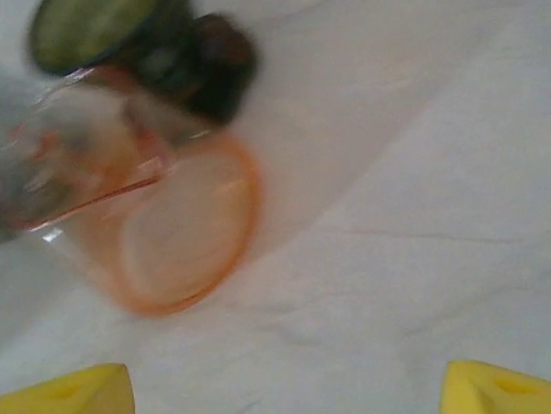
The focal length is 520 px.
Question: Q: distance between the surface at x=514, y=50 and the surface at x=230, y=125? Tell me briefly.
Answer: Looks like 15.0 cm.

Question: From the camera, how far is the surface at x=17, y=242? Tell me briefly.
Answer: The camera is 33.7 cm from the surface at x=17, y=242.

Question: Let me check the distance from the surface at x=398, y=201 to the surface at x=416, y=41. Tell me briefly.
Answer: 8.9 cm

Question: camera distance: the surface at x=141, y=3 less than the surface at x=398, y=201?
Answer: no

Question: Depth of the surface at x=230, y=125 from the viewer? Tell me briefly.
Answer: Looks like 29.2 cm.

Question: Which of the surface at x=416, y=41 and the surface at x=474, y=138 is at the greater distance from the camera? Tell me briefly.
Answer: The surface at x=416, y=41 is the farther one.

